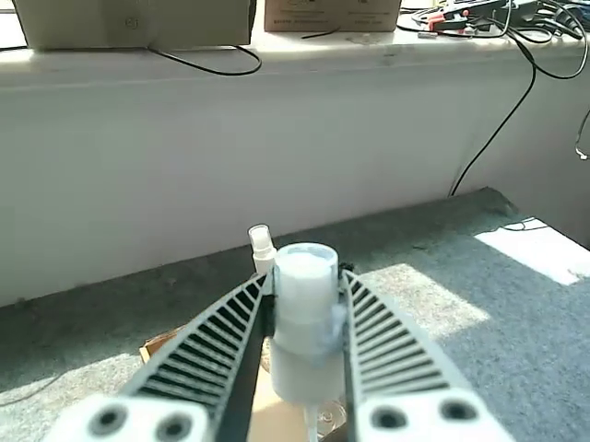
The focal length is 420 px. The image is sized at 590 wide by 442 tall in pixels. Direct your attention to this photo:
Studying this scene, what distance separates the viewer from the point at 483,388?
1.357 feet

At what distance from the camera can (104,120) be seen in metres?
0.408

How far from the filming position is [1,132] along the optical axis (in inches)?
14.66

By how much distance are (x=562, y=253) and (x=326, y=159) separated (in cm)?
37.6

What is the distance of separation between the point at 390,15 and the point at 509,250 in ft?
1.210

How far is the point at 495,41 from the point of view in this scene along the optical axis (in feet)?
1.787

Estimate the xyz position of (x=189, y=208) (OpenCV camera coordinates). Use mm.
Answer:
(-128, -15, 505)

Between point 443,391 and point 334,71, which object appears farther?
point 334,71

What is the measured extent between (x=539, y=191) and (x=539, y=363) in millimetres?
546

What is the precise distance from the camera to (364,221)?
2.131 ft

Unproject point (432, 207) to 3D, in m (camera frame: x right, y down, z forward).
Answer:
(0.232, -0.022, 0.700)

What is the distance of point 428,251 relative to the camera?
595 mm

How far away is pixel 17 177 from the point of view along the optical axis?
39.9cm

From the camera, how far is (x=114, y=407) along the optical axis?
0.251 feet

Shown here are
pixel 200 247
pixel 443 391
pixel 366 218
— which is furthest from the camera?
pixel 366 218

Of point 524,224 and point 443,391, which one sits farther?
point 524,224

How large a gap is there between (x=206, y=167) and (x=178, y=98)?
0.086 meters

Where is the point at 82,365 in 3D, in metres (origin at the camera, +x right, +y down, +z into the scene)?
(-0.205, 0.140, 0.405)

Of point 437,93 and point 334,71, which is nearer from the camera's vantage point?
point 334,71

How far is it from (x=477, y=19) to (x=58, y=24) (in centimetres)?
52.1

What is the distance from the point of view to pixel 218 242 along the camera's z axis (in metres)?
0.553

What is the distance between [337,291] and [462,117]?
1.983ft

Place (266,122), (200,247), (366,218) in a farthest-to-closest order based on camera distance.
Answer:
(366,218), (200,247), (266,122)
